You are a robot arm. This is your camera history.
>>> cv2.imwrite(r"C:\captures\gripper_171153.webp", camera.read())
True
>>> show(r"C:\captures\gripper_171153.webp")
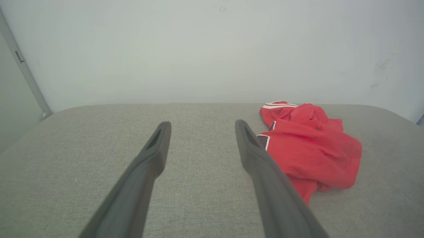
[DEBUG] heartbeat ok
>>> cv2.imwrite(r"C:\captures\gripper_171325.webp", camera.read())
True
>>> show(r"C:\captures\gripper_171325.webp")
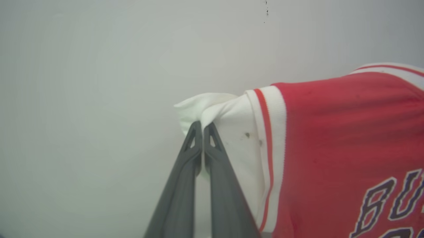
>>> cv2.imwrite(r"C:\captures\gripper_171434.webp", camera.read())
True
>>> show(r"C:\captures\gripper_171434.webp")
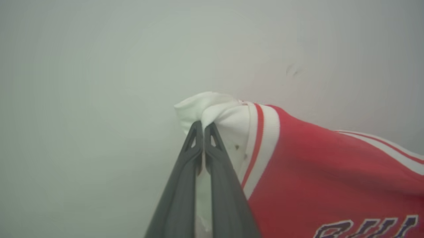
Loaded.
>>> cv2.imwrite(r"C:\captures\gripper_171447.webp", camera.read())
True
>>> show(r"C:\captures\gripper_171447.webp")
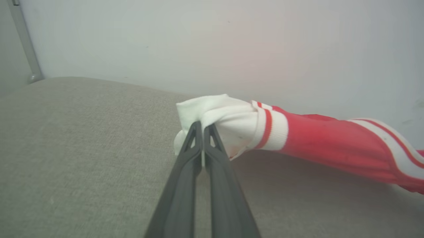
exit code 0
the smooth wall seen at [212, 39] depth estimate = 0.451 m.
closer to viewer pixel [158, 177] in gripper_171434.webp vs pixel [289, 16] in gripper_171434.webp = Pixel [289, 16] in gripper_171434.webp.
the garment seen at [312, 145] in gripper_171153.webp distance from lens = 0.232 m.
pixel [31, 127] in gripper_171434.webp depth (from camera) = 0.186 m.
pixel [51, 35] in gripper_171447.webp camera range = 0.436 m.
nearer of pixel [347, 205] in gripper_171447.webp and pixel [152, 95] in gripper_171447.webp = Pixel [347, 205] in gripper_171447.webp.
